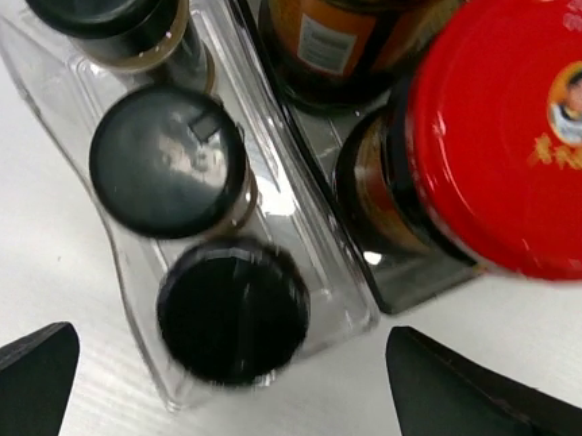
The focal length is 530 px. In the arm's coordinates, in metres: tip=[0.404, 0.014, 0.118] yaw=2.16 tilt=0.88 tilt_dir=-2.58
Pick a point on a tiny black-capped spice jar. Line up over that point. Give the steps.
Tiny black-capped spice jar: pixel (170, 173)
Where the gripper would land: (230, 335)
Error right in the image: about -0.015 m
Error up in the image: about 0.042 m
Image right, in the arm's axes = (cos(yaw), sin(yaw)) = (cos(2.16), sin(2.16)) = (-0.556, 0.831)
Image up, in the arm's axes = (-sin(yaw), cos(yaw)) = (-0.831, -0.556)
Move = error right * image right + error up * image up = -0.015 * (-0.556, 0.831) + 0.042 * (-0.831, -0.556) = (-0.027, -0.036) m
New position = tip + move = (0.404, 0.014) + (-0.027, -0.036) = (0.377, -0.022) m
Length of the move = sqrt((-0.027)^2 + (-0.036)^2) = 0.045 m
Already lined up (within 0.02 m)? 0.045 >= 0.02, so no
